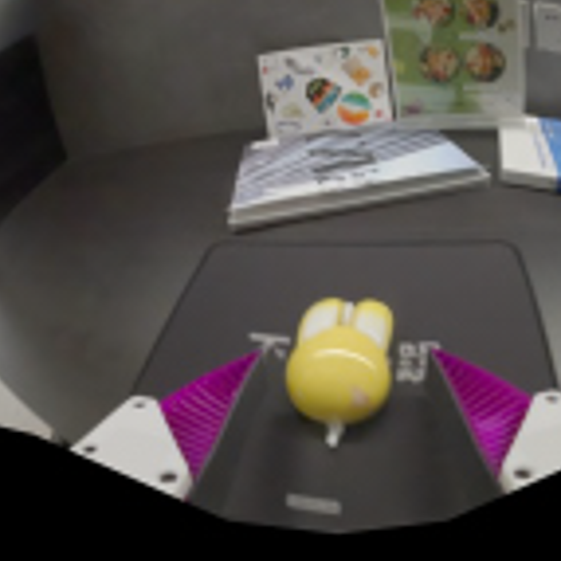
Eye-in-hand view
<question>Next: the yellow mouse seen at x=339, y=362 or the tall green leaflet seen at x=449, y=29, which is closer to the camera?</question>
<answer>yellow mouse</answer>
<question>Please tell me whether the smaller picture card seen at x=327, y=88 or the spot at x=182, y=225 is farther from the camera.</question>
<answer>smaller picture card seen at x=327, y=88</answer>
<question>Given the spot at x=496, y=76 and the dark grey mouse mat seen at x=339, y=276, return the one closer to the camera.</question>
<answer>dark grey mouse mat seen at x=339, y=276</answer>
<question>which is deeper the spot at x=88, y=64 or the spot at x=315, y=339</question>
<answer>spot at x=88, y=64</answer>
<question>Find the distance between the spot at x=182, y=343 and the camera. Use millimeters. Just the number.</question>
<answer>269</answer>
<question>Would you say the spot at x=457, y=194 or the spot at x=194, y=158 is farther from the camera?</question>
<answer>spot at x=194, y=158</answer>
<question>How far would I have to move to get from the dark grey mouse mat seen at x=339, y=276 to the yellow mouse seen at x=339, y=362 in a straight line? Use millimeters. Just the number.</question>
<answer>117</answer>
